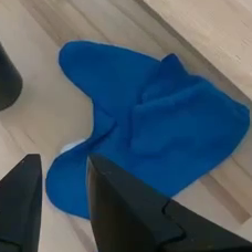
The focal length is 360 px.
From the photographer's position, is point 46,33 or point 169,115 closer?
point 169,115

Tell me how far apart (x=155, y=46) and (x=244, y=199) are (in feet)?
0.61

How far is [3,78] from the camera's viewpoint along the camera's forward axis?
1.192 feet

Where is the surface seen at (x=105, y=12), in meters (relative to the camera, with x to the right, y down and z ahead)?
(-0.026, -0.143, 0.454)

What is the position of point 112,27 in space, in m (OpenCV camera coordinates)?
(-0.018, -0.121, 0.448)

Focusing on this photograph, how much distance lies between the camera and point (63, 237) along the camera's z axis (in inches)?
14.82

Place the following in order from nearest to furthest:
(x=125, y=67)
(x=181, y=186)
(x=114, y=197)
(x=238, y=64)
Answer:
(x=114, y=197) → (x=238, y=64) → (x=181, y=186) → (x=125, y=67)

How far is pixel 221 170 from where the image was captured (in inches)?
15.54

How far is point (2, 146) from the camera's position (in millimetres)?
405

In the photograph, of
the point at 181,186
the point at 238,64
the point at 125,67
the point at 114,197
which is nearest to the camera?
the point at 114,197

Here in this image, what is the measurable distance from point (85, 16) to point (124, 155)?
0.619 ft

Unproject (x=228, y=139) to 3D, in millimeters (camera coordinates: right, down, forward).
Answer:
(96, 13, 385)

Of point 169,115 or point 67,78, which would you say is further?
point 67,78

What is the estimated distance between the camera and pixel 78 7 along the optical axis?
18.01 inches

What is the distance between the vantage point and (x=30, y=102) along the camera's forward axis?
421mm

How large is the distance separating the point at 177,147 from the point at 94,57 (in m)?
0.14

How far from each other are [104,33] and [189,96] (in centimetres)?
13.5

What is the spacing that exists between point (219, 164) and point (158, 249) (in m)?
0.34

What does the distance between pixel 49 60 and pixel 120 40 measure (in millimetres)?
89

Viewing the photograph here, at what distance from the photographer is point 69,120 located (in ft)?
1.35

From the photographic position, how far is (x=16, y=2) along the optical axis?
0.46 m

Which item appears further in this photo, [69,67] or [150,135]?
[69,67]

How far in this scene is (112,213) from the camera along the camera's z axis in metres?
0.09
